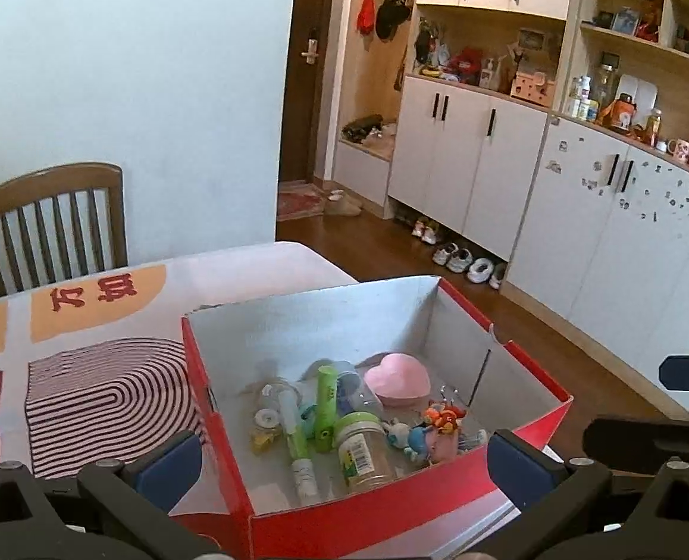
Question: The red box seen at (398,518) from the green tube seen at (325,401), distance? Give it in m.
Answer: 0.122m.

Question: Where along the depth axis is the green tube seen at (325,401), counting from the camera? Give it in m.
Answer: 0.377m.

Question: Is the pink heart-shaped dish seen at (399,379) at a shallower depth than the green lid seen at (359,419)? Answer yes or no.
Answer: No.

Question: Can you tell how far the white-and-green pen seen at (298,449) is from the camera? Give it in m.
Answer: 0.358m.

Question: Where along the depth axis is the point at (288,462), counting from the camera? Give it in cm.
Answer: 37.5cm.

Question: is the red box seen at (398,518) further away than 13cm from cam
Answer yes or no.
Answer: Yes.

